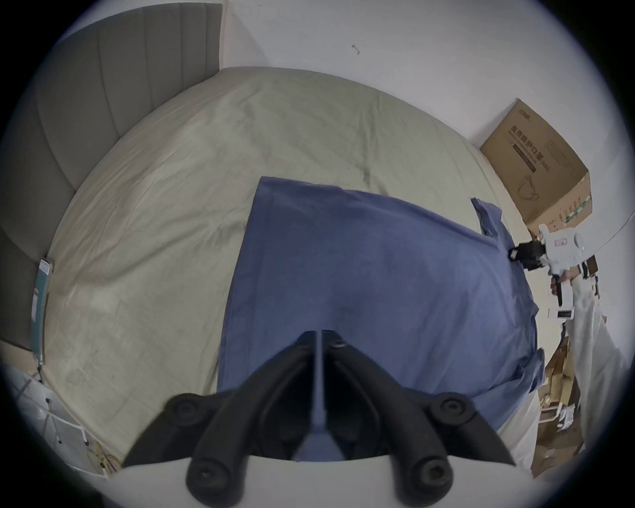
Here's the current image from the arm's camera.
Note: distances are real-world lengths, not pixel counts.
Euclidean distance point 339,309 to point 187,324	14 cm
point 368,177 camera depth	26 cm
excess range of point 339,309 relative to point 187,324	4 cm
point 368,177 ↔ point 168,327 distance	30 cm
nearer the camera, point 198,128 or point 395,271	point 395,271
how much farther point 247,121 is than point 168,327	14 cm
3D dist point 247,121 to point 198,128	9 cm
